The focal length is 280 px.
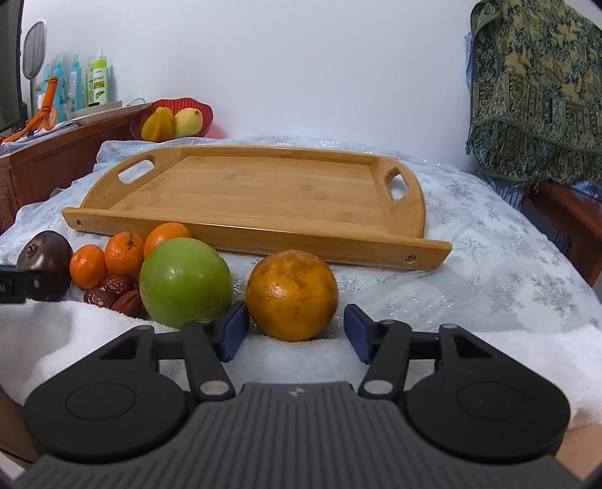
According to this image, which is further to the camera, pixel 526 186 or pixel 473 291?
pixel 526 186

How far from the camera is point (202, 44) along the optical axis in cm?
62.8

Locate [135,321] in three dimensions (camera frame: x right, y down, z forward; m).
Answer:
(-0.092, 0.046, 0.134)

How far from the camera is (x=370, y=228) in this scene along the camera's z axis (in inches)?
9.46

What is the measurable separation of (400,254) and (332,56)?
0.646 m

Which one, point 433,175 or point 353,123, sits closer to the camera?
point 433,175

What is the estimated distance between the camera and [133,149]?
0.485 meters

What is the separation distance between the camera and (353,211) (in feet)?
0.875

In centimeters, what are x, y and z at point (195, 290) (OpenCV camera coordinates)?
(-5.3, 2.6, 13.7)

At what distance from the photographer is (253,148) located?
42.1 cm

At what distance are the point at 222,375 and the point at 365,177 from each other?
33.5 centimetres

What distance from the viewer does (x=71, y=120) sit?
1.499ft

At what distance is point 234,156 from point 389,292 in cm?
34.0

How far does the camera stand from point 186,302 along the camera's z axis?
136mm

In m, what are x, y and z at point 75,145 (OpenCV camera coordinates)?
(-0.478, -0.203, 0.433)

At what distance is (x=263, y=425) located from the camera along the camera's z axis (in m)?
0.045

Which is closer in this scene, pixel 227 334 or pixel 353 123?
pixel 227 334

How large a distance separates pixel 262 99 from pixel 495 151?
0.614 metres

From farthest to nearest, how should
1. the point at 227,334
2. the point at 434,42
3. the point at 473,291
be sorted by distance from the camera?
the point at 434,42 > the point at 473,291 > the point at 227,334

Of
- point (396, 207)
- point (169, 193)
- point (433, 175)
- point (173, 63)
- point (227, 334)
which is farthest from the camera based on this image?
point (173, 63)

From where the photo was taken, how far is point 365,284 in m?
0.192

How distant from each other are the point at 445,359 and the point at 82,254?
9.47 inches

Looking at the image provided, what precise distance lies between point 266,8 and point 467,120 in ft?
2.091
